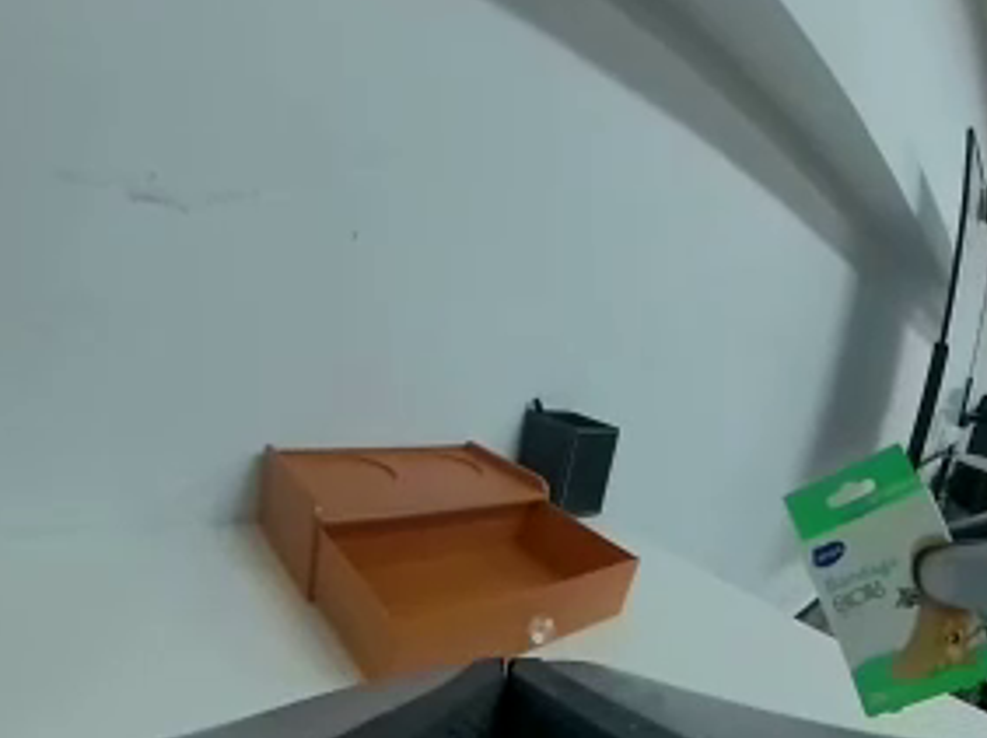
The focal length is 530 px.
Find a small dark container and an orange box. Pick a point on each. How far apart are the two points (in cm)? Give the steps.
Small dark container: pixel (565, 445), depth ≈ 82.3 cm
Orange box: pixel (435, 557), depth ≈ 61.9 cm
Gap in the image plane ≈ 21.5 cm
Depth gap = 82.3 - 61.9 = 20.4 cm
Straight-line distance = √(gap in the image plane² + depth gap²) = √(21.5² + 20.4²) = 29.6 cm
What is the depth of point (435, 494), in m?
0.618
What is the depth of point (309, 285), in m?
0.612
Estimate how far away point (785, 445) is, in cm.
167.7
